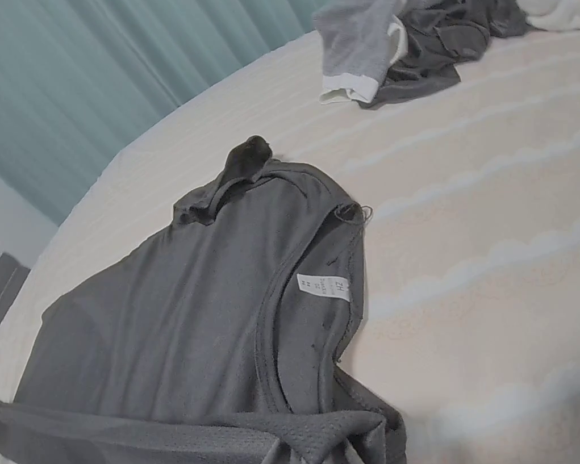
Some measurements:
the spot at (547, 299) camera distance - 0.118 meters
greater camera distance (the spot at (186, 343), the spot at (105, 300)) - The spot at (105, 300)
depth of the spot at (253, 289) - 0.214 meters
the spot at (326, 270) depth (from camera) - 0.203 meters
